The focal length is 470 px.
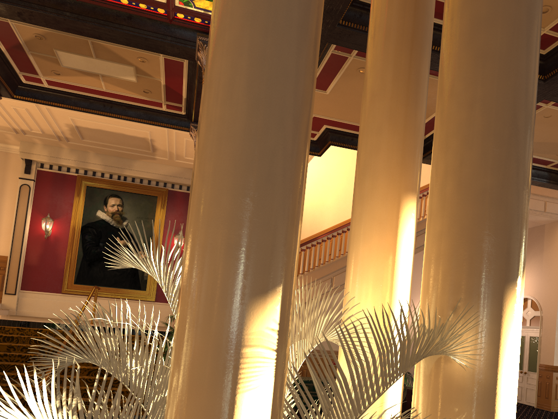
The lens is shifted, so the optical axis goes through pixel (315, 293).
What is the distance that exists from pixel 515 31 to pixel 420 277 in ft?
51.9

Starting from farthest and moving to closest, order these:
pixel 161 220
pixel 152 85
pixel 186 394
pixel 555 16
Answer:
pixel 161 220, pixel 152 85, pixel 555 16, pixel 186 394

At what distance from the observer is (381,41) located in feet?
8.06

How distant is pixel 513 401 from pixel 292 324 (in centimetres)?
83

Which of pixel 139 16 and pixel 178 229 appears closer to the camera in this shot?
pixel 139 16

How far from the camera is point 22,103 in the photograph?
10.6 metres

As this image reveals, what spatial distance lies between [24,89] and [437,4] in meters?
8.06

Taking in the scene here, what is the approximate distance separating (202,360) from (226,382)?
9 cm

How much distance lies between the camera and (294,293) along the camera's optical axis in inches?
57.4

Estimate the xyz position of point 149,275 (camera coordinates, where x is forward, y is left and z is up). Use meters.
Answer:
(14.20, 5.02, 0.55)

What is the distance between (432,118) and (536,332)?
28.5 feet

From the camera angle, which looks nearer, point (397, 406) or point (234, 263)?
point (234, 263)

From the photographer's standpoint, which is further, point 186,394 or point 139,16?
point 139,16

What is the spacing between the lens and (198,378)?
129 centimetres

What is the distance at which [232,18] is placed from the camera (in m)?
1.37

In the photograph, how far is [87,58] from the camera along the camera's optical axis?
8.22m

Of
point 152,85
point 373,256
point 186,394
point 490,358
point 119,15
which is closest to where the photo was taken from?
point 186,394

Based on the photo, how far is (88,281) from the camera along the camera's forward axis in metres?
13.7

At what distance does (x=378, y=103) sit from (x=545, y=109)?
7.76m

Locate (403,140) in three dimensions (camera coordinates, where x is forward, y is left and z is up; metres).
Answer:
(2.39, -0.43, 0.77)

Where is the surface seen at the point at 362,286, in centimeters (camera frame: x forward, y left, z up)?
(236, -23, 4)

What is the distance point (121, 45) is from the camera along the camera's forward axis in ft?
25.4

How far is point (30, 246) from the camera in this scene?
1336 cm
